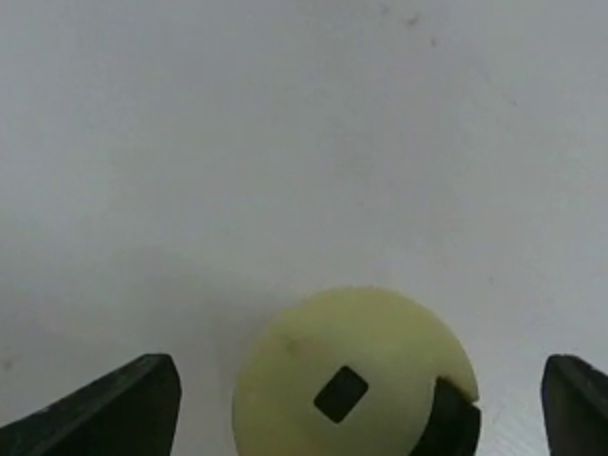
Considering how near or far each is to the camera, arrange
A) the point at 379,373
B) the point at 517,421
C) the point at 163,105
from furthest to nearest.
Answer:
the point at 163,105, the point at 517,421, the point at 379,373

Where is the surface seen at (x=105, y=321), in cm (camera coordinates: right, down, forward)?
(-6.2, 3.0, 25.1)

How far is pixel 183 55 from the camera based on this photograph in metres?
0.276

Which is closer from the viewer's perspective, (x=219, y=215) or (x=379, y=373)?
(x=379, y=373)

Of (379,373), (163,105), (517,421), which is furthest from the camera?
(163,105)

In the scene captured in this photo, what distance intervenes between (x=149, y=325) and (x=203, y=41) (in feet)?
0.327

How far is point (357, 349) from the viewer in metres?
0.145

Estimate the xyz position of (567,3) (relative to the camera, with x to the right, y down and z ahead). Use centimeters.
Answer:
(9.9, -8.5, 29.1)

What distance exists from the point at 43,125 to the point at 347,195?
4.02 inches

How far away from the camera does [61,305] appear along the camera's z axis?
0.252 m

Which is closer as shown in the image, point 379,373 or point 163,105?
point 379,373

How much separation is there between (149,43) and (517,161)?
133mm

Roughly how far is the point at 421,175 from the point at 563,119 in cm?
5.8

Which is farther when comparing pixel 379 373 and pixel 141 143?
pixel 141 143

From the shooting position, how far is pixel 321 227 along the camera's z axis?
0.861ft

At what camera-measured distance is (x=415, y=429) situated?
14.1 cm

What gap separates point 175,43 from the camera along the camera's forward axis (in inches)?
10.92

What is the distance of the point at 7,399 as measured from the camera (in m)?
0.243

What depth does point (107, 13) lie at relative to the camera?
0.279m

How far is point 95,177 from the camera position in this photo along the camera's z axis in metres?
0.263

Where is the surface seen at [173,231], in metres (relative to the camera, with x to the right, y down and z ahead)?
(-0.042, 0.001, 0.260)

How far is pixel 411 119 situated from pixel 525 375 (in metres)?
0.097

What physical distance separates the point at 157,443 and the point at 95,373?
113 millimetres
